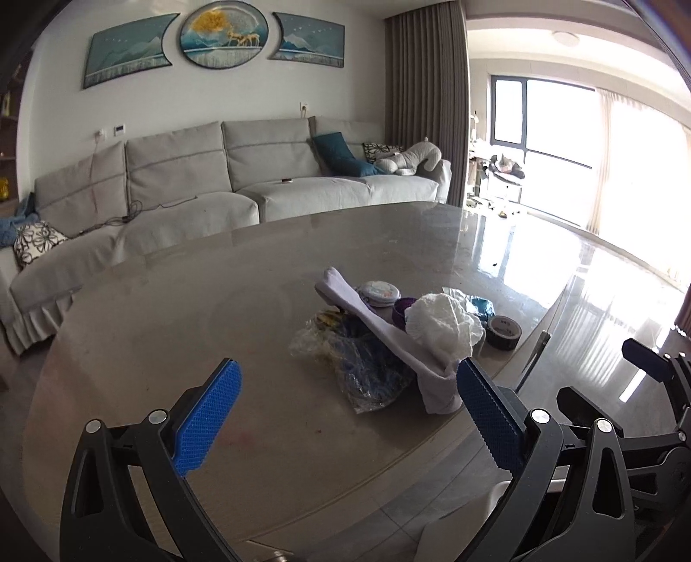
Prompt: How far away does pixel <193, 232> sit from the point where this was shot?
A) 1.05 metres B) 3.19 metres C) 0.60 metres D) 1.83 metres
Response: A

Prompt: Judging from the image, how far is pixel <193, 232> from the glossy grey oval worktop at pixel <182, 329>?
A) 0.45 metres B) 0.94 metres
Response: B

Prompt: Measure how far pixel <179, 352> and the grey sofa at pixel <242, 182> are from each other.
A) 3.18 metres B) 1.65 metres
Response: B

Prompt: Which is farther away in this picture, the glossy grey oval worktop at pixel <182, 329> or pixel <160, 135>?
A) the glossy grey oval worktop at pixel <182, 329> B) pixel <160, 135>
Response: B

Prompt: What is the range offset of pixel <348, 193> behind pixel <179, 352>?
A) 1.24 metres B) 0.59 metres
Response: A

